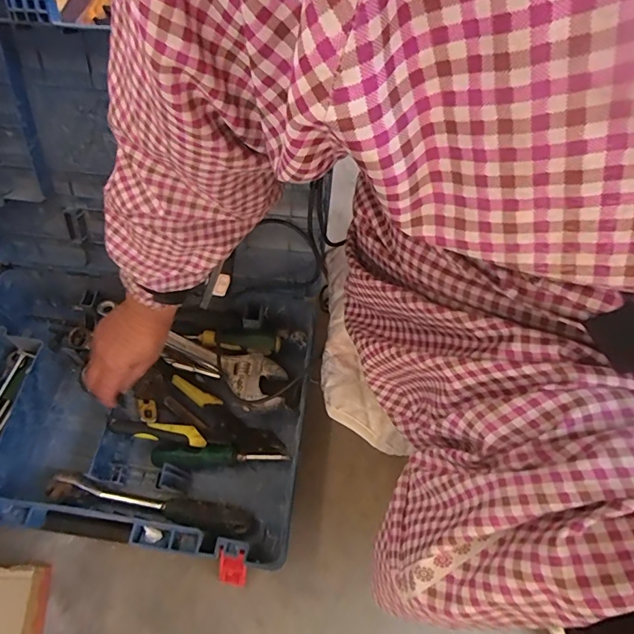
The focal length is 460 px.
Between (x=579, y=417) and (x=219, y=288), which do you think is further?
(x=219, y=288)

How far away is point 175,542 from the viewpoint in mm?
493

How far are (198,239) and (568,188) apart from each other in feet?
0.99

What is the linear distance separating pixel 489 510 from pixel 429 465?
81 millimetres

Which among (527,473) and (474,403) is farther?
(474,403)

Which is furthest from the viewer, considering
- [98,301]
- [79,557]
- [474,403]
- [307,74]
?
[98,301]

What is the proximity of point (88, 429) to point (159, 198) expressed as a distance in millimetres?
436

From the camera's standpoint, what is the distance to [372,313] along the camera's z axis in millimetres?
425

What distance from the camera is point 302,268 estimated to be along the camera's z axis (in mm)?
609

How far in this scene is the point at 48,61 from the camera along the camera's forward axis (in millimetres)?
464

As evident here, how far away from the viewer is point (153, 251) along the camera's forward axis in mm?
403

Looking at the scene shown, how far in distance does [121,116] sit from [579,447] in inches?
12.97

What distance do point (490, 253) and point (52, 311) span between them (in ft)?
2.29

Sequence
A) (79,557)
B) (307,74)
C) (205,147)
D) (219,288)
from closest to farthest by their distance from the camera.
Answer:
(307,74)
(205,147)
(219,288)
(79,557)

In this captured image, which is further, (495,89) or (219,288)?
(219,288)

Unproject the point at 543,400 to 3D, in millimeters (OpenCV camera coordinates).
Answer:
(123, 45, 263)

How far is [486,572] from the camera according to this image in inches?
10.06

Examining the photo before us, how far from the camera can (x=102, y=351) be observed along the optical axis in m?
0.49

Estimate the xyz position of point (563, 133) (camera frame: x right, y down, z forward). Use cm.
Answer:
(7.1, -5.3, 13.7)

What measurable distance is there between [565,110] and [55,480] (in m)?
0.62

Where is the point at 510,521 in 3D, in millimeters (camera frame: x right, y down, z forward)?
(98, 104, 245)

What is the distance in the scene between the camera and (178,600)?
0.53 metres

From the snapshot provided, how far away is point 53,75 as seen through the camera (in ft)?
1.56
